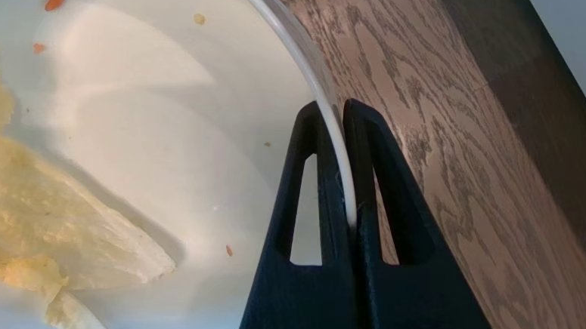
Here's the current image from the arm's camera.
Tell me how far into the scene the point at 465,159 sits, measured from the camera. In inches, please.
25.9 inches

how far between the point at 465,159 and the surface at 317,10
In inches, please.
11.2 inches

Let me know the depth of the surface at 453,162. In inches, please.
25.9 inches

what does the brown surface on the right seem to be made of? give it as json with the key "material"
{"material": "wood or wood-look laminate"}

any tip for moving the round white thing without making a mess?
keep it level and move slowly

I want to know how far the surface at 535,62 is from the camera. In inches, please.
25.9 inches

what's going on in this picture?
a black gripper is at the rim of a white plate with some food scraps on it, next to a brown wood-grain surface.

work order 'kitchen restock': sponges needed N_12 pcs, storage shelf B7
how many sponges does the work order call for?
it calls for N_12 pcs.

